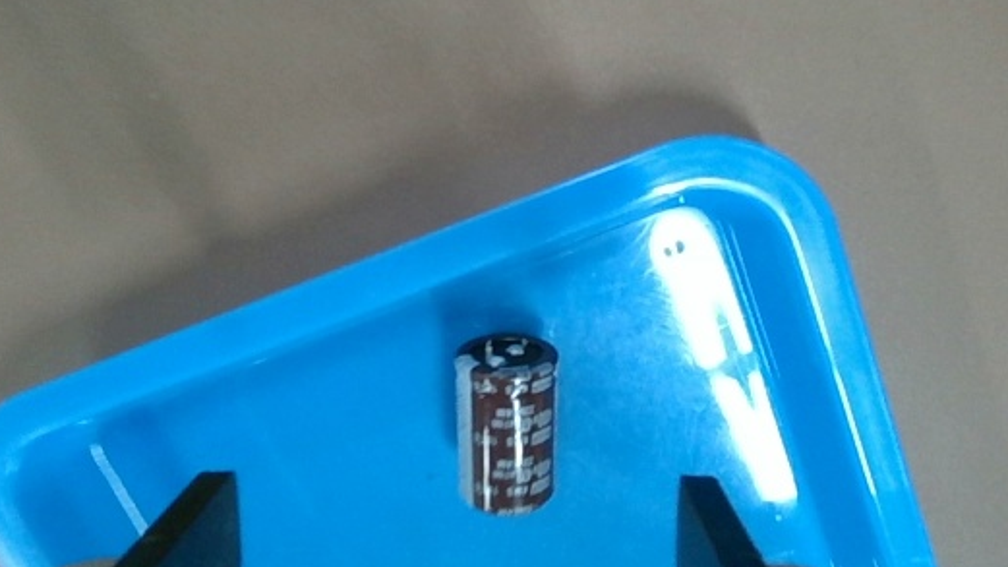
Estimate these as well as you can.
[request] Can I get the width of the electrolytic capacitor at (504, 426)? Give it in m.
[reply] 0.028 m.
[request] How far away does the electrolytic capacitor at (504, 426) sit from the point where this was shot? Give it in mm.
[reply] 209 mm.
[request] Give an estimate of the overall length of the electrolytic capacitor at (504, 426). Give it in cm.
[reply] 5.2 cm.
